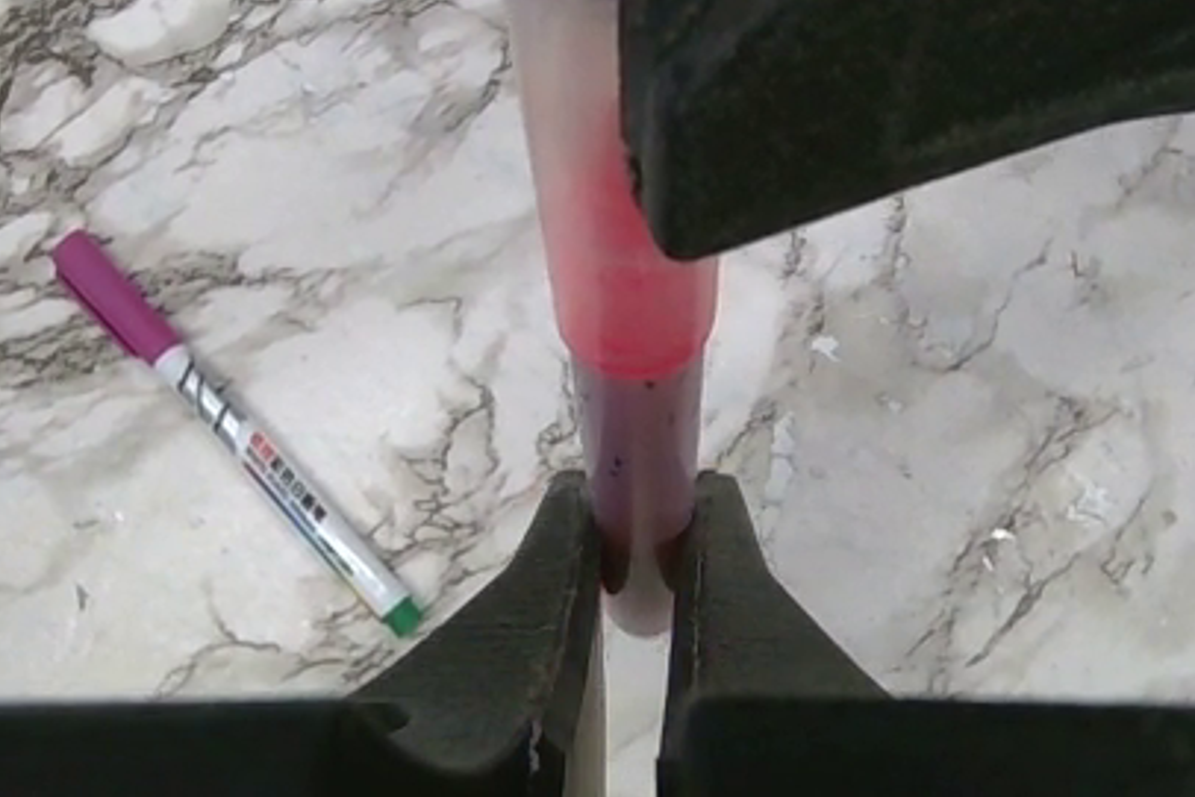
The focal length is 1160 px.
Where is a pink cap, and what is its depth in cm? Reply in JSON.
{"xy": [95, 280], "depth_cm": 31.1}
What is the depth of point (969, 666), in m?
0.34
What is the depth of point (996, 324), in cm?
35.5
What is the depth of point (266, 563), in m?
0.32
